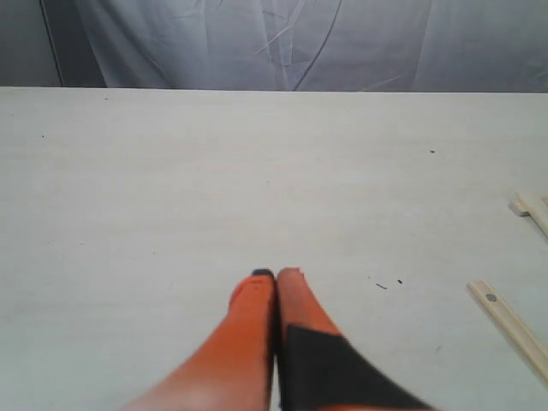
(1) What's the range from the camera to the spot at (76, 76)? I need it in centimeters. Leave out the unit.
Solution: 90.7
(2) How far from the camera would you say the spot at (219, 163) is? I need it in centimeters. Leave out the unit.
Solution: 49.1
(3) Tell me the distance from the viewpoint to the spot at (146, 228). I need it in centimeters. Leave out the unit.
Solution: 39.3
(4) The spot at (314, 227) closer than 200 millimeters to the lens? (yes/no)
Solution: no
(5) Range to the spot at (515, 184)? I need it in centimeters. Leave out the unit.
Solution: 48.4
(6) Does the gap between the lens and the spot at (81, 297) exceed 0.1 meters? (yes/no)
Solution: yes
